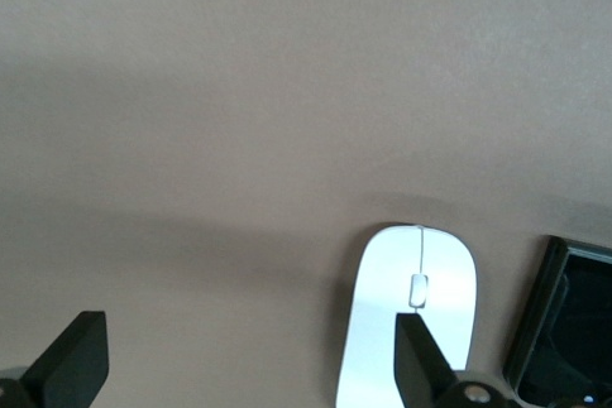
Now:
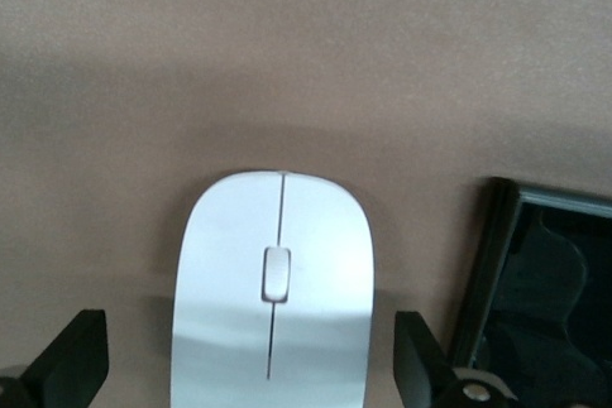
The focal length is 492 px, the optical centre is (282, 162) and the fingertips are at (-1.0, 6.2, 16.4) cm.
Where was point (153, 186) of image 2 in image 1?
[337, 229]
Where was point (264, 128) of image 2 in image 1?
[406, 197]
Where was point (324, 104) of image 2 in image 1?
[446, 184]
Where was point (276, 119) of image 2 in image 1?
[413, 192]
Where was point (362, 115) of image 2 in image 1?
[468, 191]
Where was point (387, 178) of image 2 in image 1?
[481, 233]
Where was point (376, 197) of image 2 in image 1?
[474, 245]
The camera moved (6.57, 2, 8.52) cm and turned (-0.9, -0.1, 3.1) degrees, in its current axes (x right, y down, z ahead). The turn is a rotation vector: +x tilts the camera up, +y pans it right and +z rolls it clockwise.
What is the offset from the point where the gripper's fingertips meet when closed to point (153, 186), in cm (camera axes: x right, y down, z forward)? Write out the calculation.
In image 1: (337, 229)
Lens distortion: small
With the camera's turn undone = (337, 229) rotated by (0.9, 0.1, -3.1) degrees = (341, 218)
Disparity in x = 341 - 153 = 188 px
Pixels from centre = 341 - 282 = 59 px
Depth = (focal length × move right - pixels from centre × move ahead) / disparity = (492 × 6.57 - 59 × 8.52) / 188 = (3232.44 - 502.68) / 188 = 2729.76 / 188 = 14.5 cm
Right of the camera = (x - centre x) × depth / focal length = (153 - 282) × 14.5 / 492 = -3.8 cm
Down from the camera = (y - centre y) × depth / focal length = (186 - 162) × 14.5 / 492 = 0.7 cm
Offset = (right, down, depth) - fingertips = (-3.8, 0.7, 14.5) - (-1.0, 6.2, 16.4) = (-2.8, -5.5, -1.9) cm
Is that point where the fingertips would close? no
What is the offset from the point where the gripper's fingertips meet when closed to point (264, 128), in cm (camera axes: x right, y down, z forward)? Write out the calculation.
In image 1: (406, 197)
Lens distortion: small
With the camera's turn undone = (406, 197) rotated by (0.9, 0.1, -3.1) degrees = (408, 182)
Disparity in x = 408 - 264 = 144 px
Pixels from centre = 408 - 282 = 126 px
Depth = (focal length × move right - pixels from centre × move ahead) / disparity = (492 × 6.57 - 126 × 8.52) / 144 = (3232.44 - 1073.52) / 144 = 2158.92 / 144 = 15.0 cm
Right of the camera = (x - centre x) × depth / focal length = (264 - 282) × 15.0 / 492 = -0.5 cm
Down from the camera = (y - centre y) × depth / focal length = (128 - 162) × 15.0 / 492 = -1.0 cm
Offset = (right, down, depth) - fingertips = (-0.5, -1.0, 15.0) - (-1.0, 6.2, 16.4) = (0.5, -7.2, -1.4) cm
Is that point where the fingertips would close? no
